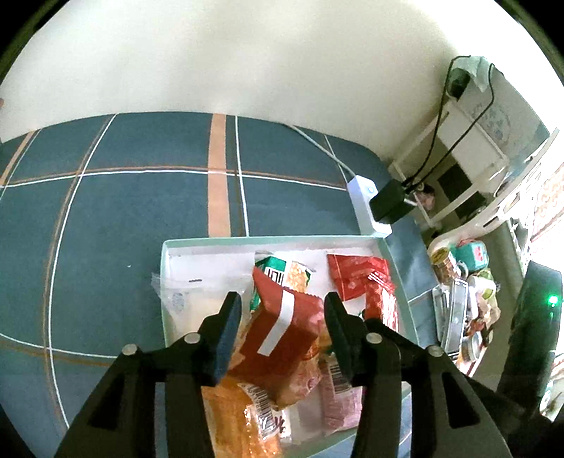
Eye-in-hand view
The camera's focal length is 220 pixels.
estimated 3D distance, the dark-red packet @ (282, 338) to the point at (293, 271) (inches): 4
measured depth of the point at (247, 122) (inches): 14
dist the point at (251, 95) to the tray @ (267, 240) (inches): 11
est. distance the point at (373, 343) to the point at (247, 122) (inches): 16
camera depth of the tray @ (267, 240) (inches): 9
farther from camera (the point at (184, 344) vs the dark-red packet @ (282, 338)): dark-red packet @ (282, 338)
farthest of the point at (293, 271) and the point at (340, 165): point at (340, 165)
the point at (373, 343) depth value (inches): 3
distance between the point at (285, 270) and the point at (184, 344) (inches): 6
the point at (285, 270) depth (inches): 8
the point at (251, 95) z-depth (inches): 13
